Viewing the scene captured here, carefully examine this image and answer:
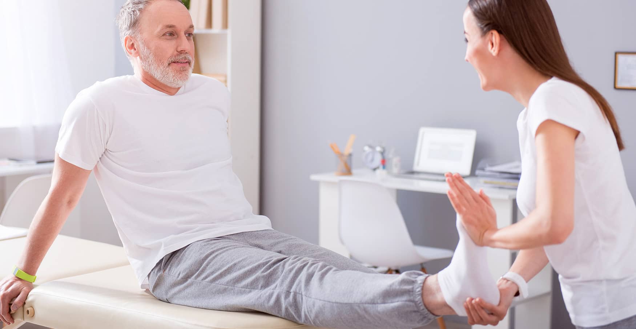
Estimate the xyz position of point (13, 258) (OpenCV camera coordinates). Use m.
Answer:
(-0.97, 0.30, 2.09)

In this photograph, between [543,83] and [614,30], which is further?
[614,30]

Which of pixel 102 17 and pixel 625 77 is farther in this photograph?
pixel 102 17

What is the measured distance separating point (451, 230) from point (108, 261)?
1714mm

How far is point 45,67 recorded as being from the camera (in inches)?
143

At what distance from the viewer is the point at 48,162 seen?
354 cm

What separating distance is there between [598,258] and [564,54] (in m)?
0.39

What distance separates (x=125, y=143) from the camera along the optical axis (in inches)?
71.2

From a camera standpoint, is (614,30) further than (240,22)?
No

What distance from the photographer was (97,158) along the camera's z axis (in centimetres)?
179

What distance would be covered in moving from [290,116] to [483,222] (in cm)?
264

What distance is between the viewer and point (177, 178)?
183cm

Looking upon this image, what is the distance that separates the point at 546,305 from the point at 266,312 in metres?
1.61

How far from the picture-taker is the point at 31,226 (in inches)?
71.1

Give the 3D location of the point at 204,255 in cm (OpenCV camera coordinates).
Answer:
(-30, 24, 171)

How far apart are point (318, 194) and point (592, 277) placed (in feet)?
8.40

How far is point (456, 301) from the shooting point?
1278 mm

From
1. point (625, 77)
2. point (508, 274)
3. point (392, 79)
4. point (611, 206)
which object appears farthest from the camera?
point (392, 79)

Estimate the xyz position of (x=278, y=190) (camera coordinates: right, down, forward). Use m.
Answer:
(-0.24, 0.16, 3.91)

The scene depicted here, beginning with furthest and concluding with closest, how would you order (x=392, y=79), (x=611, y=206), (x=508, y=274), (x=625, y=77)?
(x=392, y=79), (x=625, y=77), (x=508, y=274), (x=611, y=206)

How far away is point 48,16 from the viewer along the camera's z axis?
3.62 metres

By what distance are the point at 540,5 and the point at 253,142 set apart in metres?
2.75

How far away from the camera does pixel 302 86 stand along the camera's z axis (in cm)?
375
